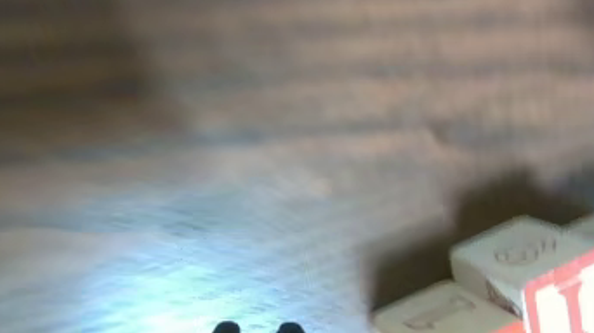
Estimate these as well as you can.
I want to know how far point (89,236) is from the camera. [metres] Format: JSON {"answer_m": 0.133}
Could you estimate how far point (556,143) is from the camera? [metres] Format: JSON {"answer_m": 0.182}
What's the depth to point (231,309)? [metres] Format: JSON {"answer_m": 0.150}
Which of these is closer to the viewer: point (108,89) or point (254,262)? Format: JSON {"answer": "point (108,89)"}
